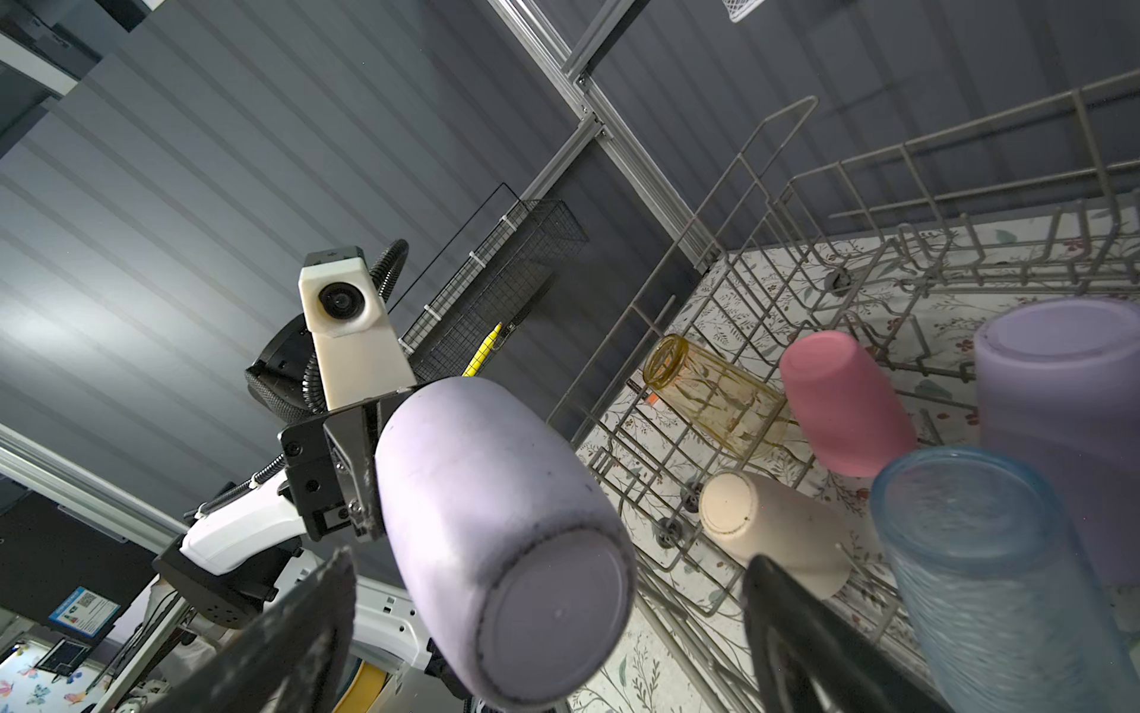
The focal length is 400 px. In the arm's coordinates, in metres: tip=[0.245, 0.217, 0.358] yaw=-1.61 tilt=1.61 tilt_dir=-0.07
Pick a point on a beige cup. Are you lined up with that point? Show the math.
Beige cup: at (757, 518)
Where the gripper would land, going straight down: (544, 575)
Error right in the picture ~ 0.019 m
Error up in the picture ~ 0.148 m
Picture right, in the arm's axes = (cos(yaw), sin(yaw)) = (cos(-1.61), sin(-1.61)) = (-0.039, -0.999)
Picture up, in the arm's axes = (-sin(yaw), cos(yaw)) = (0.999, -0.039)
Move = error right * picture right + error up * picture up = 0.019 * (-0.039, -0.999) + 0.148 * (0.999, -0.039) = (0.147, -0.025) m
Target = tip + move = (0.245, 0.217) + (0.147, -0.025) = (0.392, 0.192) m
Distance to move = sqrt(0.147**2 + (-0.025)**2) = 0.149 m
Lined up (within 0.02 m)? 0.149 >= 0.02, so no
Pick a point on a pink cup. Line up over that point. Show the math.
Pink cup: at (857, 426)
Where the gripper would land, going straight down: (544, 575)
Error right in the picture ~ 0.116 m
Error up in the picture ~ 0.202 m
Picture right, in the arm's axes = (cos(yaw), sin(yaw)) = (cos(-1.61), sin(-1.61)) = (-0.039, -0.999)
Picture up, in the arm's axes = (-sin(yaw), cos(yaw)) = (0.999, -0.039)
Move = error right * picture right + error up * picture up = 0.116 * (-0.039, -0.999) + 0.202 * (0.999, -0.039) = (0.197, -0.124) m
Target = tip + move = (0.245, 0.217) + (0.197, -0.124) = (0.442, 0.093) m
Distance to move = sqrt(0.197**2 + (-0.124)**2) = 0.233 m
Lined up to begin with (within 0.02 m)? 0.233 >= 0.02, so no
